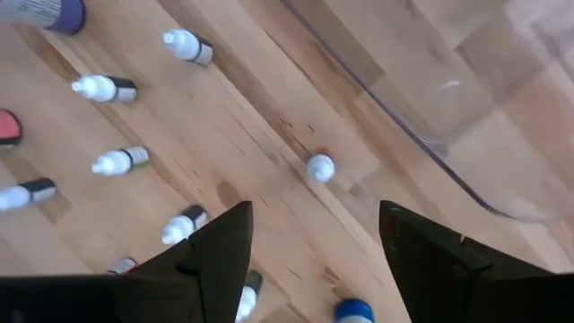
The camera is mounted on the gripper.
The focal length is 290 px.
(1) How much does the wrist need to advance for the fingertips to be even with the small bottle located at <114, 164>? Give it in cm. Roughly is fine. Return JSON.
Solution: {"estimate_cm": 9}
(2) You're looking through the wrist camera. How would you move to aim straight at the white-capped bottle located at <102, 89>? Give it in cm. Roughly is fine. Return JSON. Count right and down as positive.
Solution: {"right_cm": -14, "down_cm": -3}
(3) From the tips of the fingers, how far forward along the approach axis is the white-capped bottle located at <102, 89>? Give it in cm. Roughly is fine. Return JSON.
Solution: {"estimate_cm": 11}
(4) can u tell if the small bottle located at <114, 164> is left or right of gripper
Return JSON.
Solution: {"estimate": "left"}
